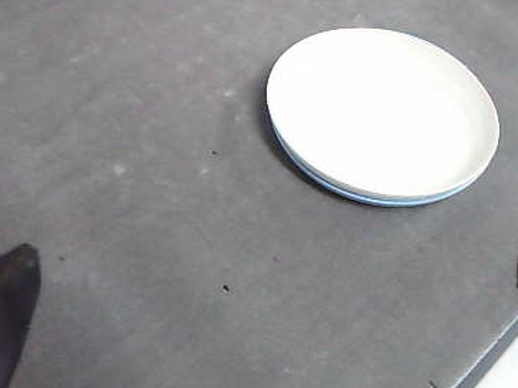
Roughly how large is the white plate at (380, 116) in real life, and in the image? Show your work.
True size ≈ 19.7 cm
Edge pixels: (271, 116), (497, 116)
Apparent size = 497 − 271 = 226 px
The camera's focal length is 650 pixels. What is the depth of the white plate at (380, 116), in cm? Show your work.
Depth = focal length × true size ÷ apparent size = 650 × 19.7 ÷ 226 = 56.7 cm
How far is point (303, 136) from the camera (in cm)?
55.4
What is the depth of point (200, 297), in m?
0.466
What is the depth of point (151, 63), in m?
0.611
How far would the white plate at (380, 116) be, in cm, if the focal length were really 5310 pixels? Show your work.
Depth = focal length × true size ÷ apparent size = 5310 × 19.7 ÷ 226 = 462.9 cm
